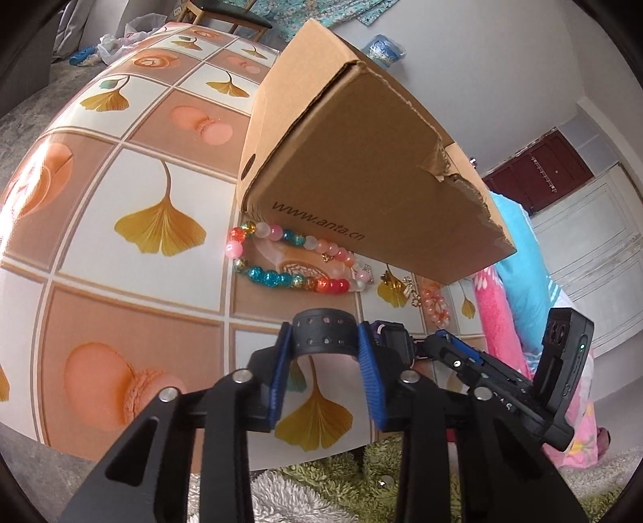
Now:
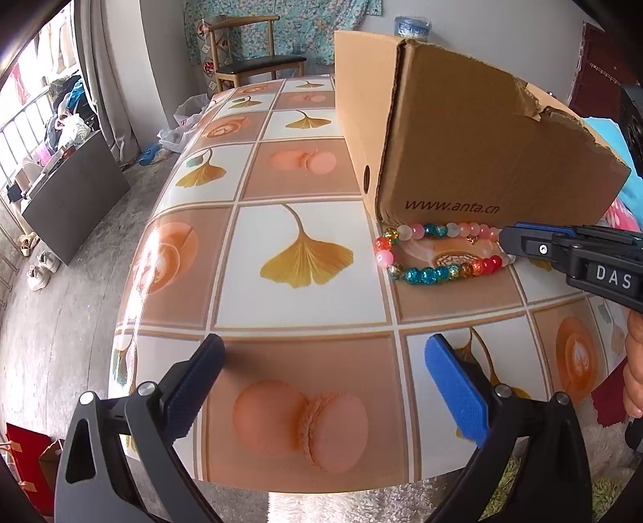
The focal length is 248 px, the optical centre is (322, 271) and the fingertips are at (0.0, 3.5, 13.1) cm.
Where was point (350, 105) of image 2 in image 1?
[272, 89]
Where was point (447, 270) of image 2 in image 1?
[291, 278]
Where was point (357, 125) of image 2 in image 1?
[266, 112]
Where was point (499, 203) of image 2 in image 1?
[365, 233]
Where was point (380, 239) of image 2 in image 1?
[236, 229]
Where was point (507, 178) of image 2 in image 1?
[384, 218]
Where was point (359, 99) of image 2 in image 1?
[282, 89]
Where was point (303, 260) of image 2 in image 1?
[158, 226]
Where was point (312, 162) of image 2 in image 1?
[208, 129]
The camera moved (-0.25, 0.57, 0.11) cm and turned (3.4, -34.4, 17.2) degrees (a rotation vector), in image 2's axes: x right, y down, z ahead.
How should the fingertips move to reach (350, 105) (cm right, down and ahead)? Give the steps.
Match in image 1: (272, 89)
Lens distortion: too large to triangulate
Estimated depth ≈ 17.4 cm
Right of the camera ≈ 2.4 cm
Down from the camera ≈ -14.0 cm
From the fingertips = (right, down, depth) - fingertips = (2.4, -14.0, 17.4) - (0.0, 3.5, 13.1) = (2.4, -17.5, 4.3) cm
Between the fingers? no
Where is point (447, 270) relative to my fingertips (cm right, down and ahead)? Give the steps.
Match in image 1: (291, 278)
Lens distortion: small
Corrected for the turn = (291, 278) rotated by (-3.4, 34.4, -17.2) degrees = (454, 280)
Parallax in y = 280 - 270 = 10 px
Pixels from centre = 280 - 271 = 9 px
Depth = (focal length × move down - pixels from centre × move ahead) / parallax = (248 × 0.57 - 9 × 0.11) / 10 = (141.36 - 0.99) / 10 = 140.37 / 10 = 14.0 cm
Right of the camera ≈ 7.8 cm
Down from the camera ≈ -0.1 cm
From the fingertips = (right, down, depth) - fingertips = (7.8, -0.1, 14.0) - (0.0, 3.5, 13.1) = (7.8, -3.6, 0.9) cm
Between the fingers? no
